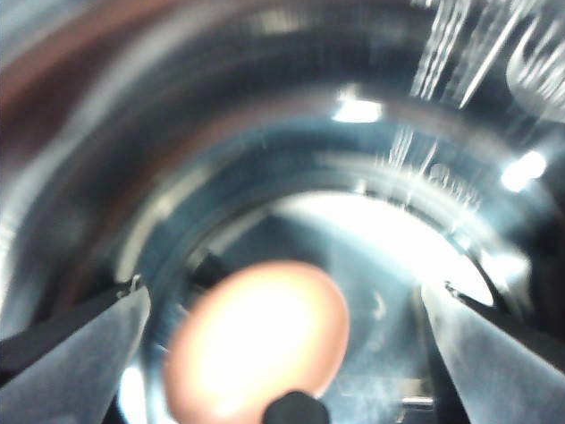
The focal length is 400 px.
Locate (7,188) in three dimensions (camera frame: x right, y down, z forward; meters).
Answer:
(-0.072, -0.006, 0.108)

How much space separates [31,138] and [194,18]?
0.055m

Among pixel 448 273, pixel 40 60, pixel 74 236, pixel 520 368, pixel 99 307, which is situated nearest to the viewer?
pixel 520 368

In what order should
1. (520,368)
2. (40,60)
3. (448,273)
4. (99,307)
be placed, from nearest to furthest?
(520,368) → (99,307) → (40,60) → (448,273)

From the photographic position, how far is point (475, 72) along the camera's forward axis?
125mm

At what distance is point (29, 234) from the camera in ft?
0.381

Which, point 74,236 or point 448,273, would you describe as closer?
point 74,236

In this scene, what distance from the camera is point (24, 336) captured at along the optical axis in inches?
2.70

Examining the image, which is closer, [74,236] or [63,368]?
[63,368]

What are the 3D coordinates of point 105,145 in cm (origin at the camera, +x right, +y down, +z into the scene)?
(-5.4, -2.0, 12.5)

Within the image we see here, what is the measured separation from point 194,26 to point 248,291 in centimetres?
7.7

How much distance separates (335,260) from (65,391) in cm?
11.1

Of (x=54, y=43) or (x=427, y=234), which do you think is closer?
(x=54, y=43)

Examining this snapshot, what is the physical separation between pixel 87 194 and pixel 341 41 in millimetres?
93

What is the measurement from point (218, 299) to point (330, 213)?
79mm

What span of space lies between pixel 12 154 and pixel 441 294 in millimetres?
118

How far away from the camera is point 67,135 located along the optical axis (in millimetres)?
116

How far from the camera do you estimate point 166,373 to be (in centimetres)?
9.7

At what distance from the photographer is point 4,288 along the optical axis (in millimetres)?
109

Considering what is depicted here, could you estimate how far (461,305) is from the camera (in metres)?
0.093

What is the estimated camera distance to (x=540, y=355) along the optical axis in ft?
0.207

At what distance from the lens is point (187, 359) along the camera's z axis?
95 millimetres

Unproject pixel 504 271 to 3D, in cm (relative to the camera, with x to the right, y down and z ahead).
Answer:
(8.6, 2.3, 15.5)
